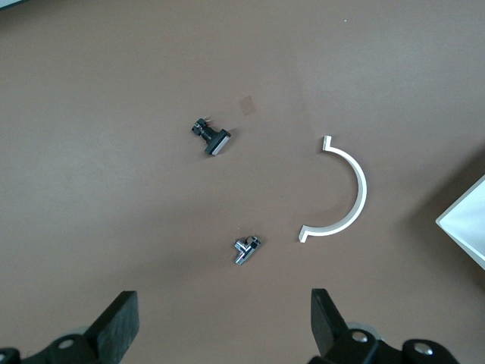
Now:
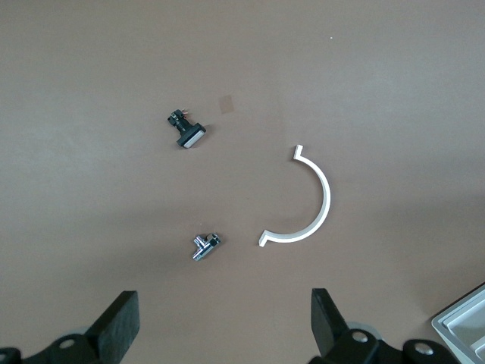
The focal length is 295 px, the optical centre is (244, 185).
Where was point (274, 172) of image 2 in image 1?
[305, 166]
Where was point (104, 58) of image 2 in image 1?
[120, 78]
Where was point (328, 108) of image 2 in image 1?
[352, 93]
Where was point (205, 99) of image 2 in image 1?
[226, 104]
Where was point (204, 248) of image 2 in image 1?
[245, 251]
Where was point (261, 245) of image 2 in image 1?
[302, 241]
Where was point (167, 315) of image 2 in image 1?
[217, 321]
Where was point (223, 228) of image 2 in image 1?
[262, 229]
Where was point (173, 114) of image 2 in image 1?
[197, 123]
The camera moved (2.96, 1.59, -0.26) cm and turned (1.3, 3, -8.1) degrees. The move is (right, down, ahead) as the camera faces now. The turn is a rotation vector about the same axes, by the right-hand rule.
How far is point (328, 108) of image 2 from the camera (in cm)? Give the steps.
Match in image 1: (352, 93)
Lens distortion: small
Without the rotation = (352, 93) rotated by (-1.3, -3, 8.1) degrees = (345, 117)
Parallax in x = 345 - 328 = 17 px
Pixels from centre = 345 - 244 = 101 px
Depth = (focal length · move right - pixels from centre · move ahead) / parallax = (295 · 2.96 - 101 · (-0.26)) / 17 = (873.2 - (-26.26)) / 17 = 899.46 / 17 = 52.9 cm
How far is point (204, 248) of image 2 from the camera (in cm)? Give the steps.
Match in image 1: (245, 251)
Lens distortion: small
Without the rotation = (245, 251) rotated by (-1.3, -3, 8.1) degrees = (220, 257)
Parallax in x = 220 - 204 = 16 px
Pixels from centre = 220 - 244 = -24 px
Depth = (focal length · move right - pixels from centre · move ahead) / parallax = (295 · 2.96 - (-24) · (-0.26)) / 16 = (873.2 - 6.24) / 16 = 866.96 / 16 = 54.2 cm
